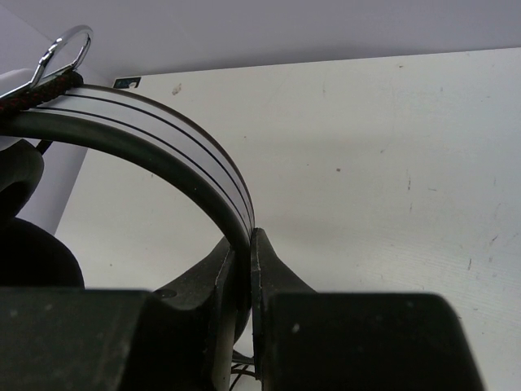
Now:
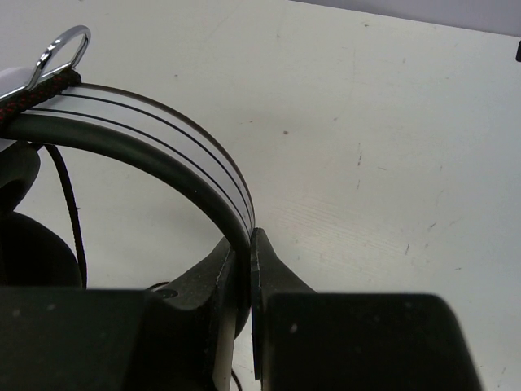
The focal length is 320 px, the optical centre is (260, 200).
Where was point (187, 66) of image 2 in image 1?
[252, 128]
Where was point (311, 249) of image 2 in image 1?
[371, 271]
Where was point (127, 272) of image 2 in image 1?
hidden
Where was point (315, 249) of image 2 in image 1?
[375, 271]
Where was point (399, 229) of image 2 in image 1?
[458, 245]
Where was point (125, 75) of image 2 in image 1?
hidden
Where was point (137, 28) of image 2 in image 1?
[213, 106]
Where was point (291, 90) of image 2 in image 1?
[339, 132]
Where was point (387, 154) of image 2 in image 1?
[436, 175]
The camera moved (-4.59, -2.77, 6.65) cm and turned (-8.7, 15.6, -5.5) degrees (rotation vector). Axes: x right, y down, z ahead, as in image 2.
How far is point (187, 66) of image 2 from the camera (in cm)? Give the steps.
Same point in image 1: (252, 128)
Lens distortion: small
Corrected for the turn = (252, 128) rotated by (8.7, -15.6, 5.5) degrees = (170, 65)
Parallax in x = 170 - 187 = -17 px
Pixels from centre = 170 - 260 = -90 px
Depth = (focal length * move right - pixels from centre * move ahead) / parallax = (320 * (-4.59) - (-90) * 6.65) / (-17) = (-1468.8 - (-598.5)) / (-17) = -870.3 / (-17) = 51.2 cm
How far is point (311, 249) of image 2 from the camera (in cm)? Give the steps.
Same point in image 1: (371, 271)
Lens distortion: small
Corrected for the turn = (371, 271) rotated by (8.7, -15.6, 5.5) degrees = (274, 224)
Parallax in x = 274 - 311 = -37 px
Pixels from centre = 274 - 260 = 14 px
Depth = (focal length * move right - pixels from centre * move ahead) / parallax = (320 * (-4.59) - 14 * 6.65) / (-37) = (-1468.8 - 93.1) / (-37) = -1561.9 / (-37) = 42.2 cm
